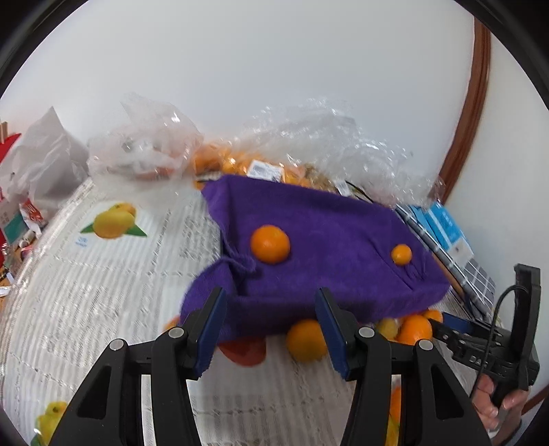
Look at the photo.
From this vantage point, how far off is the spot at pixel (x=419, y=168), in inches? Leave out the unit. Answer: 21.0
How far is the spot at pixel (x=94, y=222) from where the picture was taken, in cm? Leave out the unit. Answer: 18.7
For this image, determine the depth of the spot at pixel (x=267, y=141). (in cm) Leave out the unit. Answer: 38.7
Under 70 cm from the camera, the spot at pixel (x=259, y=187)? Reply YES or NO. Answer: YES
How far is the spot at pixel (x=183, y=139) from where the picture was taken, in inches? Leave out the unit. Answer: 8.0
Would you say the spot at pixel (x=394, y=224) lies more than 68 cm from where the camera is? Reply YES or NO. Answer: NO
